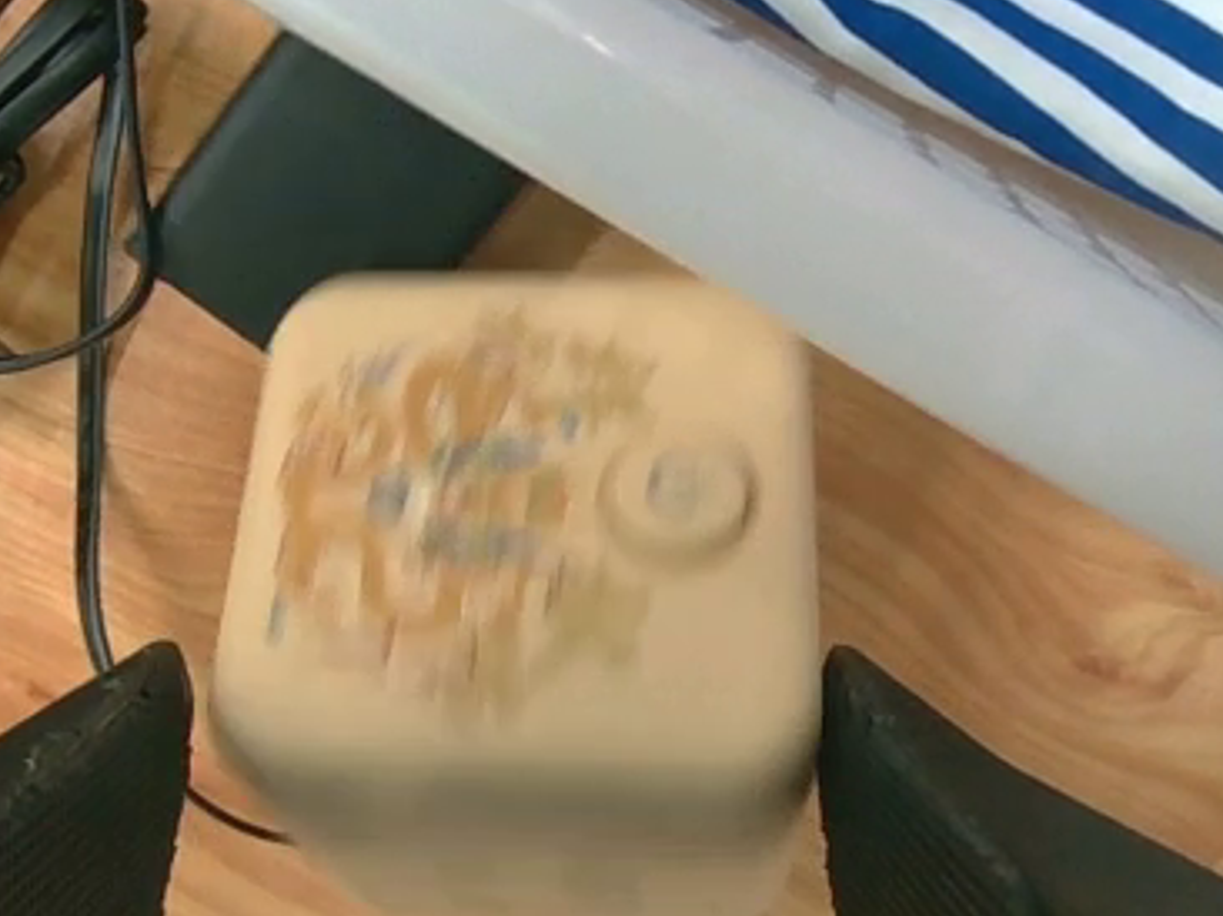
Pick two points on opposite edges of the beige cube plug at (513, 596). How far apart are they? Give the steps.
Physical span ≈ 5.3 cm
Opposite edges: (233, 583), (813, 610)
Apparent span = sqrt((813 - 233)^2 + (610 - 583)^2) = 581 px
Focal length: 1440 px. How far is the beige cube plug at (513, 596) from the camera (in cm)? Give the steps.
Depth = focal length * physical span / apparent span = 1440 * 5.3 / 581 = 13.1 cm
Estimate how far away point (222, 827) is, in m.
0.214
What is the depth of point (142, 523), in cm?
21.0
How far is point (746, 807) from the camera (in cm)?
12.7
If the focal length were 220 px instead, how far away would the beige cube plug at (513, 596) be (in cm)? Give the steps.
Depth = focal length * physical span / apparent span = 220 * 5.3 / 581 = 2.0 cm
